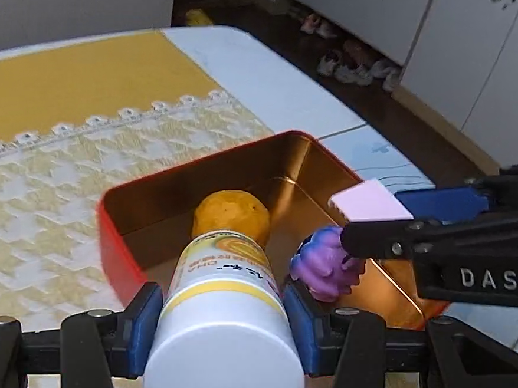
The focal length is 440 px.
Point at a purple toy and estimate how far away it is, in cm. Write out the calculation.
Location: (320, 262)
Edge pixels: (304, 241), (353, 285)
Size in the image = sqrt((353 - 304)^2 + (285 - 241)^2) = 66 px
True size ≈ 4.4 cm
Depth = focal length * true size / size in the image = 440 * 4.4 / 66 = 29.3 cm
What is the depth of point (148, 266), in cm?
31.2
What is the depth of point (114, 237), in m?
0.251
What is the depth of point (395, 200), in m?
0.228
